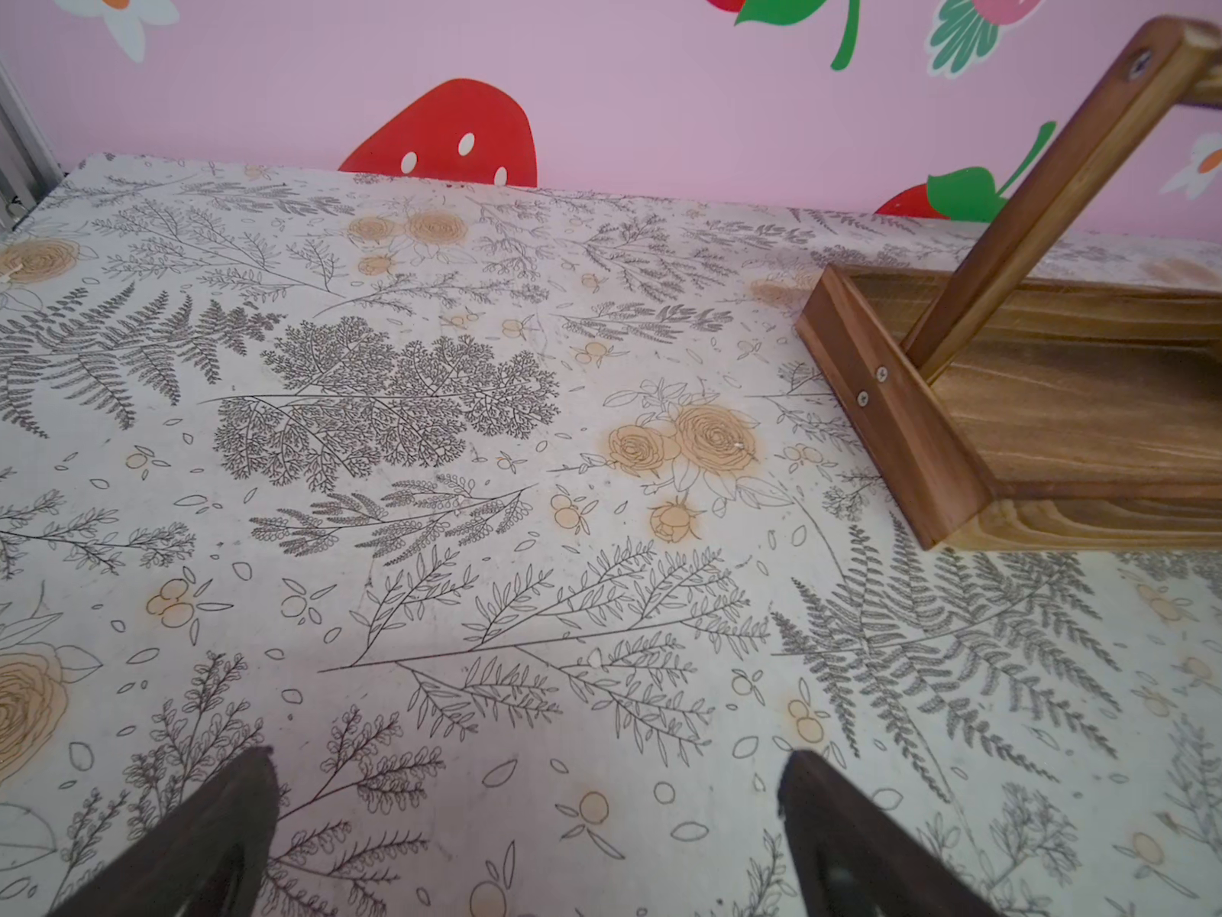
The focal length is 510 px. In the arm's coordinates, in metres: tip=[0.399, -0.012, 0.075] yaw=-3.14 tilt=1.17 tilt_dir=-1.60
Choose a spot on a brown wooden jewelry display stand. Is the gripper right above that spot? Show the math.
Brown wooden jewelry display stand: pixel (1066, 415)
Going straight down, the gripper lands at: (525, 822)
Gap right in the image ≈ 0.275 m
Gap up in the image ≈ 0.170 m
Image right, in the arm's axes = (cos(yaw), sin(yaw)) = (cos(-3.14), sin(-3.14)) = (-1.000, -0.002)
Image up, in the arm's axes = (-sin(yaw), cos(yaw)) = (0.002, -1.000)
Move = gap right × image right + gap up × image up = 0.275 × (-1.000, -0.002) + 0.170 × (0.002, -1.000) = (-0.275, -0.171) m
Target = tip + move = (0.399, -0.012) + (-0.275, -0.171) = (0.124, -0.183) m
Length of the move = √((-0.275)² + (-0.171)²) = 0.324 m
Lined up (within 0.02 m)? 0.324 ≥ 0.02, so no
